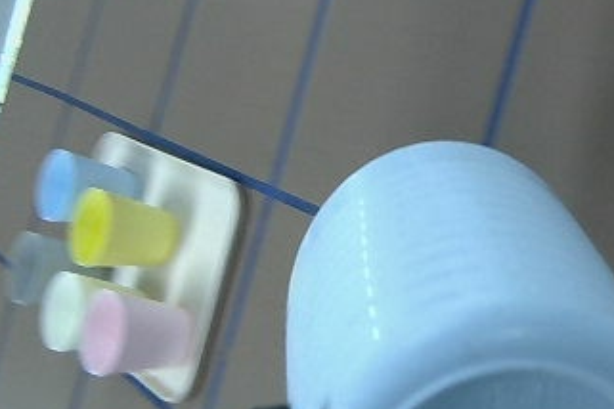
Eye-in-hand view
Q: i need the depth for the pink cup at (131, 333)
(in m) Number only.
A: 0.795
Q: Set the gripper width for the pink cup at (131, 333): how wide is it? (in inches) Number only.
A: 2.5
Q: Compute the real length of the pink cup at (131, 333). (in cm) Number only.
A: 9.7
